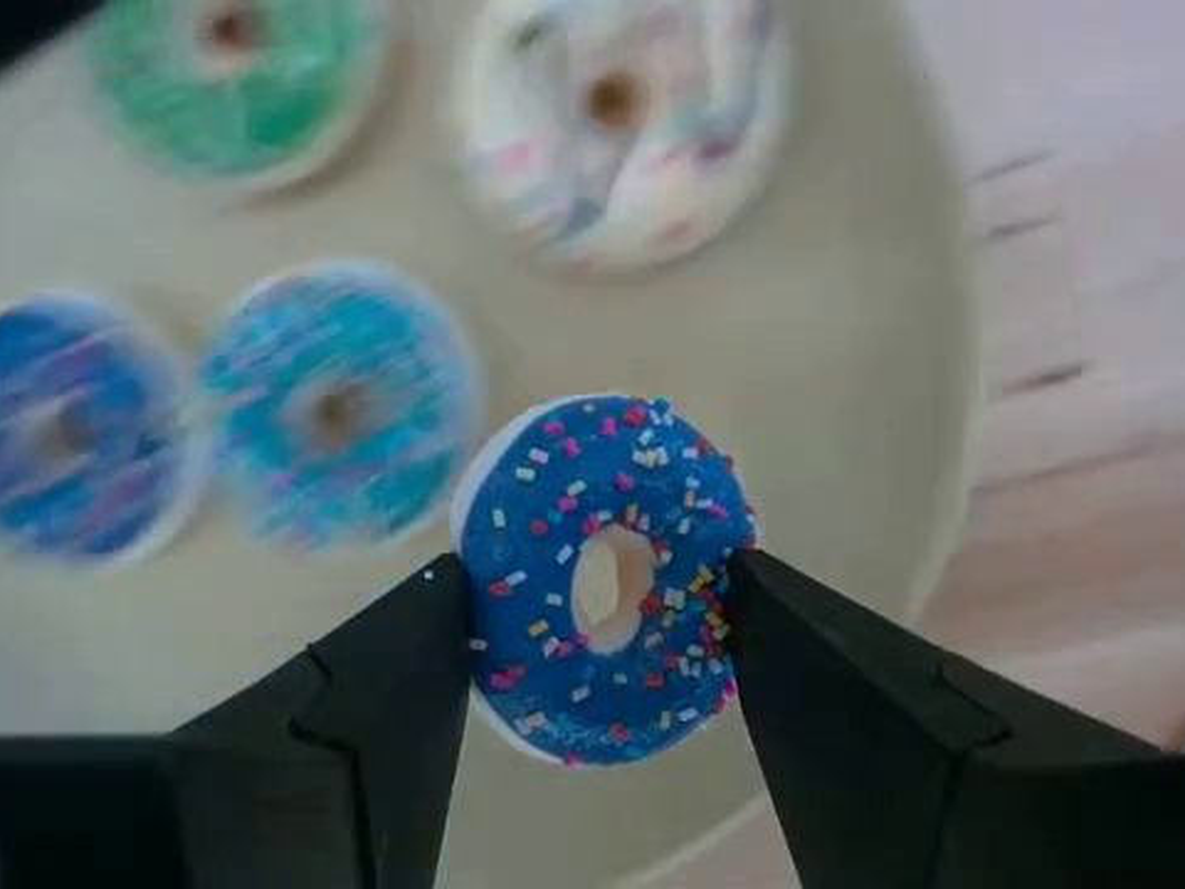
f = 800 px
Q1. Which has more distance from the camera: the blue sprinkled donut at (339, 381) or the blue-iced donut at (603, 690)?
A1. the blue sprinkled donut

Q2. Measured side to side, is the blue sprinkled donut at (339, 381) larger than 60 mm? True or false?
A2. false

